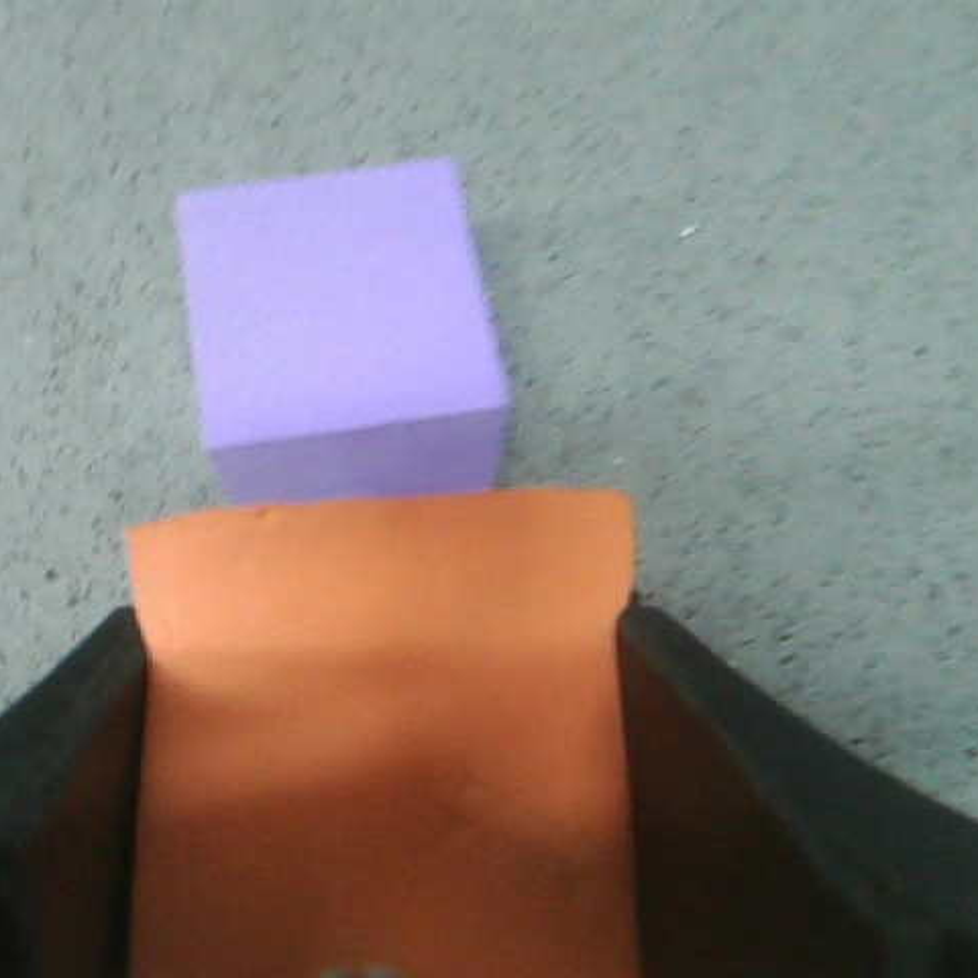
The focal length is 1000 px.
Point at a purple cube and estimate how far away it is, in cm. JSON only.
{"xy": [351, 377], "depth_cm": 19.6}
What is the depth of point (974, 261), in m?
0.270
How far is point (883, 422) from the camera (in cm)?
25.3
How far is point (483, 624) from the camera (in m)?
0.110
